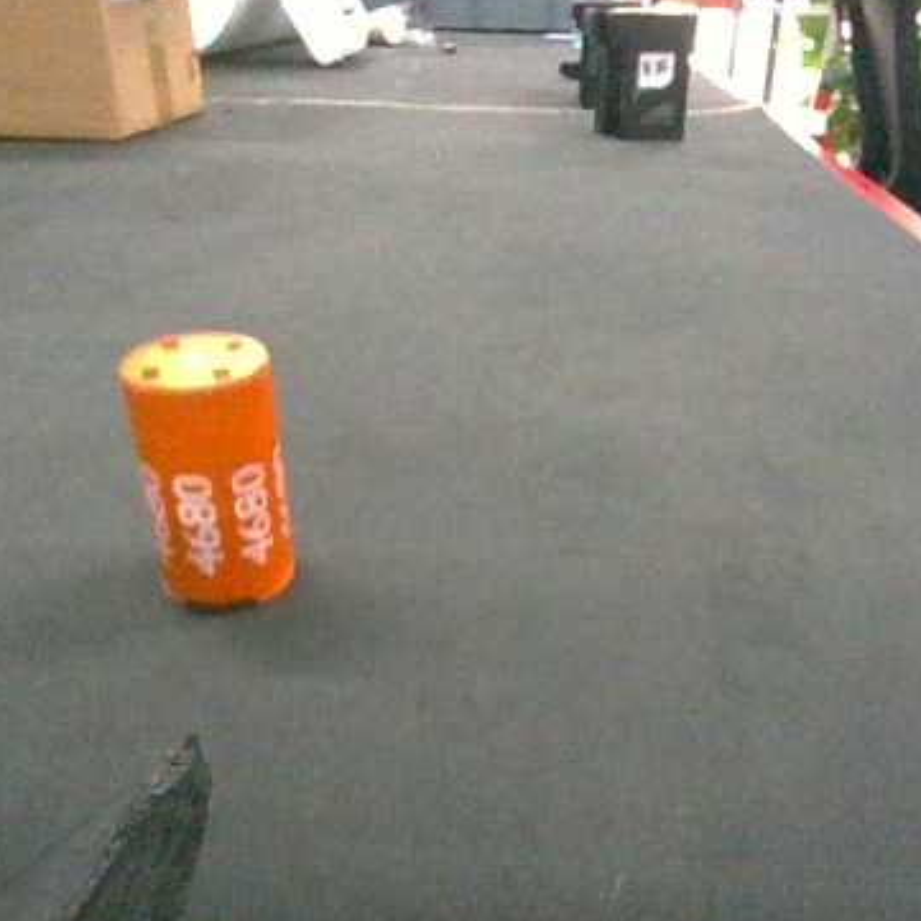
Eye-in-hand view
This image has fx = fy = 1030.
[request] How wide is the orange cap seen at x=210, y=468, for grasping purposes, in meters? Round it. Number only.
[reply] 0.04
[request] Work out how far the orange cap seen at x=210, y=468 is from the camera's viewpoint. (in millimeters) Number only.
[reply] 309
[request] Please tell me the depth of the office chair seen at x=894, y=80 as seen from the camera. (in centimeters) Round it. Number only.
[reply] 175
